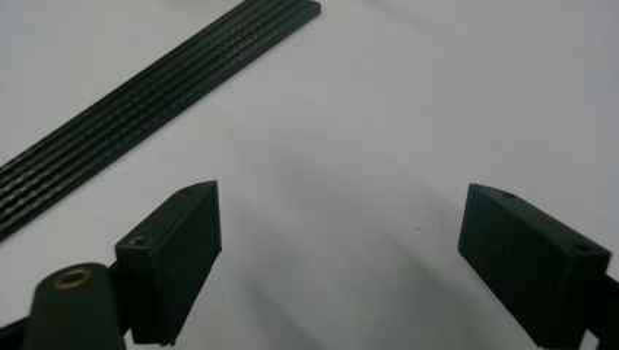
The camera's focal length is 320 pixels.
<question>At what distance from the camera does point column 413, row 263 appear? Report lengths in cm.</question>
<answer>11.7</answer>
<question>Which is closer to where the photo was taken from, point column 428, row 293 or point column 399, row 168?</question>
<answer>point column 428, row 293</answer>
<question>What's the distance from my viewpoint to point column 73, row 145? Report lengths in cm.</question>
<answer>14.0</answer>
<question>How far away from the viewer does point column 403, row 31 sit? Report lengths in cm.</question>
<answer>17.8</answer>
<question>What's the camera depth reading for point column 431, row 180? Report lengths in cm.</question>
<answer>13.3</answer>
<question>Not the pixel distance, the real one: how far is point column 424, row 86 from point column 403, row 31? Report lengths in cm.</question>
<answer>4.3</answer>
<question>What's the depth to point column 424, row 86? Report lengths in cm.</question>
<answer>15.8</answer>
